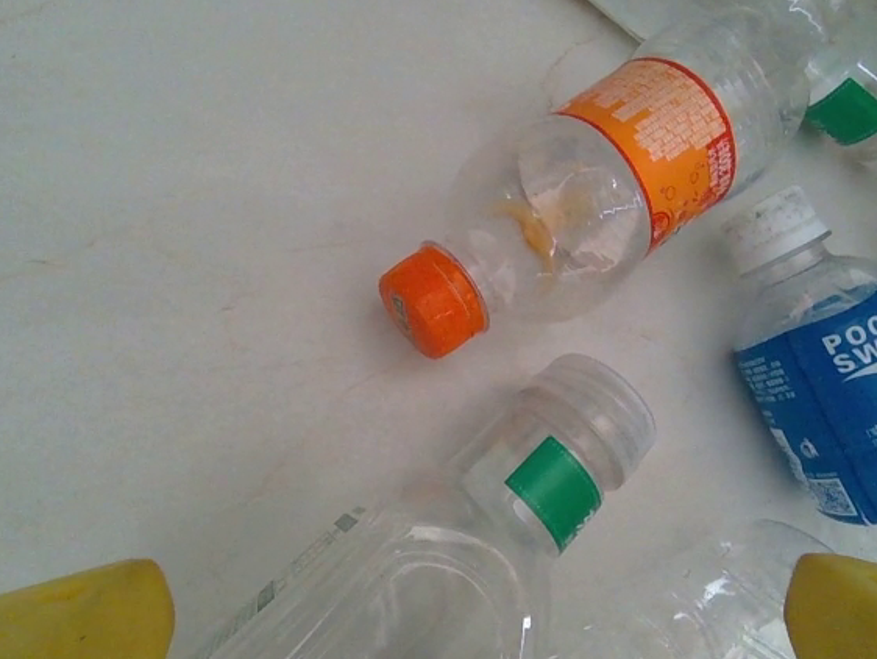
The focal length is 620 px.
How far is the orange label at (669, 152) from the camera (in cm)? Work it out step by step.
True size ~ 5.2 cm
Opposite edges: (614, 72), (708, 209)
Size in pixels = sqrt((708 - 614)**2 + (209 - 72)**2) = 166 px
Distance from the camera = focal length * true size / size in pixels = 620 * 5.2 / 166 = 19.4 cm
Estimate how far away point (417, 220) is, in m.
0.213
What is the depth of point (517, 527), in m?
0.154
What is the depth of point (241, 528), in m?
0.180
